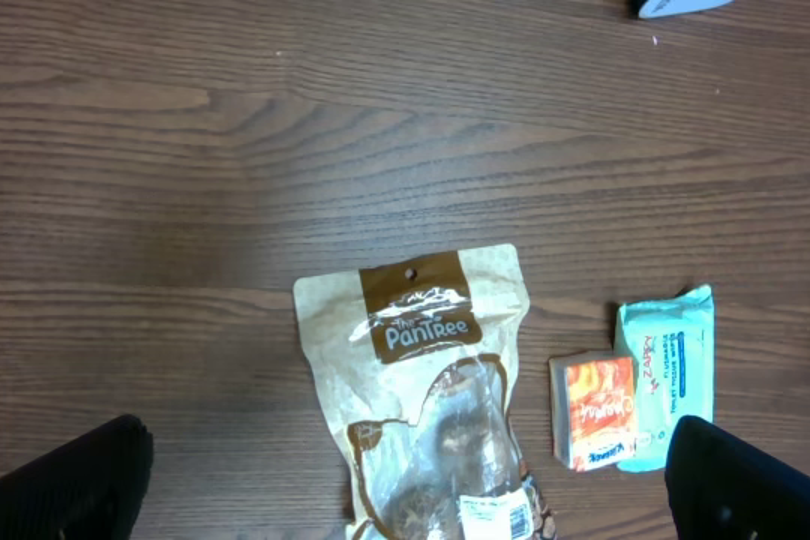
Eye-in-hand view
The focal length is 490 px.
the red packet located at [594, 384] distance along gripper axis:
194mm.
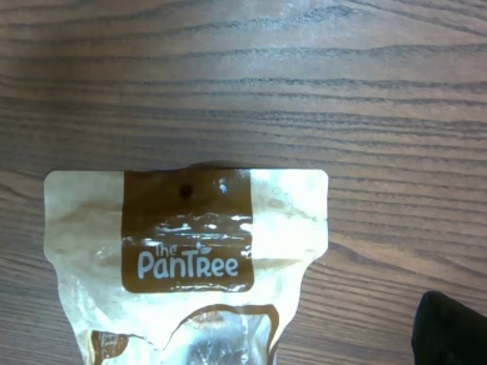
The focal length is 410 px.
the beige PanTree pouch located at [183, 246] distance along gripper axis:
105mm.
